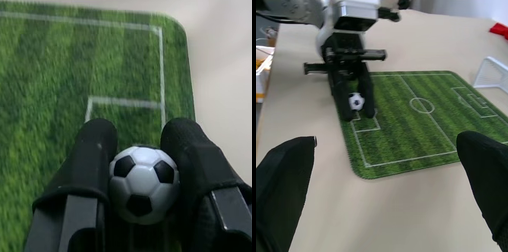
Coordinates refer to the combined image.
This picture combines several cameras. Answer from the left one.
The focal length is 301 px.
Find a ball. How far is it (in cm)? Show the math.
Pixel: (142, 184)
Edges: (142, 225), (146, 146)
Apparent size = sqrt((146 - 142)**2 + (225 - 146)**2) = 79 px
True size ~ 2.1 cm
Depth = focal length * true size / apparent size = 301 * 2.1 / 79 = 8.0 cm
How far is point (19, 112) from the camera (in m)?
0.113
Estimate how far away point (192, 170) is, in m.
0.070
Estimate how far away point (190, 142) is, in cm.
7.8
